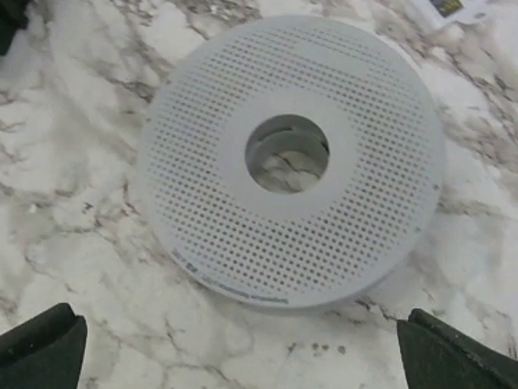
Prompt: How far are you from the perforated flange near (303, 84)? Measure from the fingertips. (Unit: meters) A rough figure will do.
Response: ~0.25 meters.

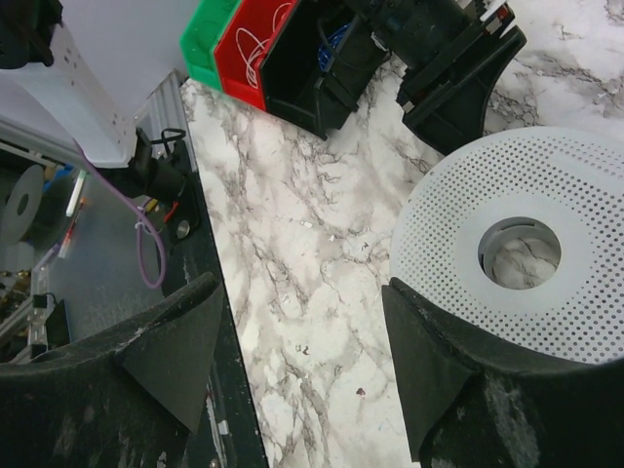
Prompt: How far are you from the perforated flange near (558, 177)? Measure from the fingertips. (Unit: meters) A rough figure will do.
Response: ~0.23 meters.

